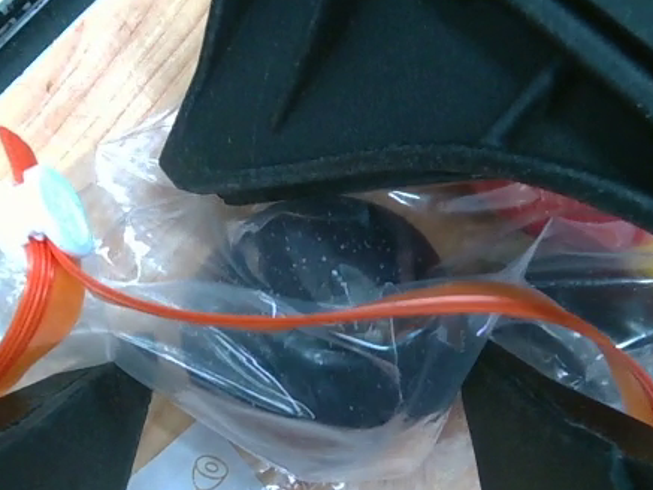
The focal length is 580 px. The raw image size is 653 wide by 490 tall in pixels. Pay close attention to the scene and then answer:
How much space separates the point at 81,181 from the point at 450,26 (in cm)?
10.3

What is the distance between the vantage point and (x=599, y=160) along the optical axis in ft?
0.26

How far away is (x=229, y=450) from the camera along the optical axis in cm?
16.1

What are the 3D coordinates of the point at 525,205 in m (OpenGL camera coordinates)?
(0.053, 0.010, -0.155)

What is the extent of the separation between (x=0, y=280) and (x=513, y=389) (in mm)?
121

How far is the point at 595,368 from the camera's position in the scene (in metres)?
0.15

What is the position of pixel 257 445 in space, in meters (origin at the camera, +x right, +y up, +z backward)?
(-0.018, -0.053, -0.152)

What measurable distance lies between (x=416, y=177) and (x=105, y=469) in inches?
3.37

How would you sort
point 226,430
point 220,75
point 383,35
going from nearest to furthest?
point 383,35 < point 220,75 < point 226,430

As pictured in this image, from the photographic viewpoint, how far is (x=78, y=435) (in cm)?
10.5

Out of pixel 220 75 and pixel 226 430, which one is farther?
pixel 226 430

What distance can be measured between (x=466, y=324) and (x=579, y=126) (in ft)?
0.22

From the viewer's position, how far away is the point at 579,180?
75 mm

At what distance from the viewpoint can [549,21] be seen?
71mm

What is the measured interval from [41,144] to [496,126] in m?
0.12

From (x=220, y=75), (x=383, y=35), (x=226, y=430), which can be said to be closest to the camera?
(x=383, y=35)

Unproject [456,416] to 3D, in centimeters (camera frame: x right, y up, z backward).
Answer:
(3.7, -4.9, -16.3)

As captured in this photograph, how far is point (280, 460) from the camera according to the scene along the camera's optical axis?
0.16 metres

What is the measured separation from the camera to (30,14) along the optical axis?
0.15 m

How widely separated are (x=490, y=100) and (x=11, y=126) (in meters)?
0.12

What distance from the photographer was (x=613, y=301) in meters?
0.16

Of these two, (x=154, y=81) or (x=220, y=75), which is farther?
(x=154, y=81)
